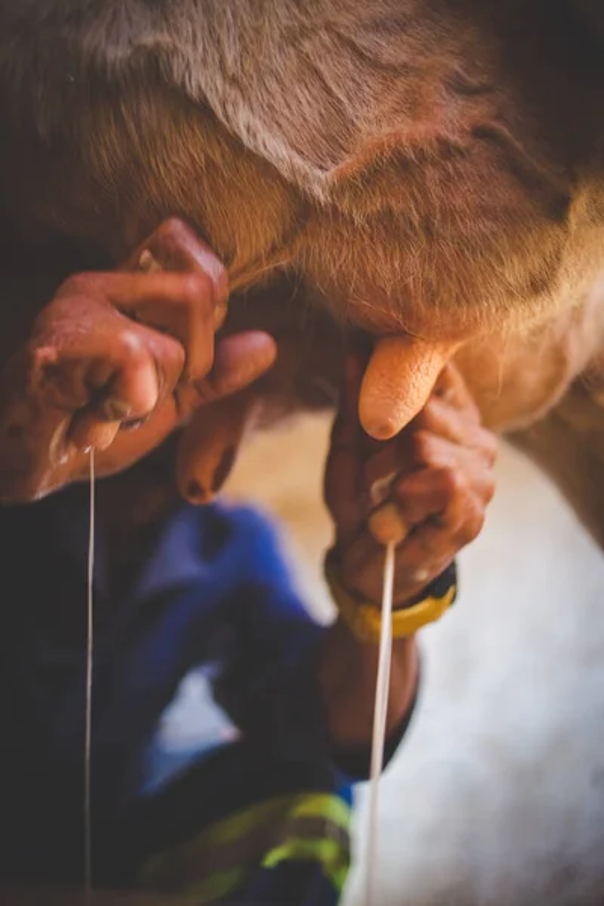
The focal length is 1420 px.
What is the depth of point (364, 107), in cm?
72.6
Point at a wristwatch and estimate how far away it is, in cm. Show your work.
Pixel: (402, 615)
Opposite edges: (337, 607), (453, 601)
Span in pixels = sqrt((453 - 337)^2 + (607 - 601)^2) = 116 px
Physical span: about 7.0 cm
Depth = focal length * physical span / span in pixels = 1420 * 7.0 / 116 = 85.7 cm
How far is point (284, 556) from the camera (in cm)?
93.1
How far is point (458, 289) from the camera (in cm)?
75.0
